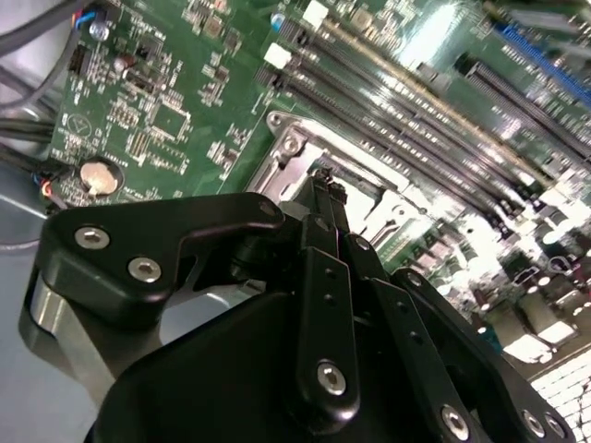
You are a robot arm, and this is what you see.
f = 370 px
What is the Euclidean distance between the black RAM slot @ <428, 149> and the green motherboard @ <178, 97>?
12.5 cm.
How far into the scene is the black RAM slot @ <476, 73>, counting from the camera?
15.3 cm.
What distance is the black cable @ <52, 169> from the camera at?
19.2 cm.
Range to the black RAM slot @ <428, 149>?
18.1 cm.
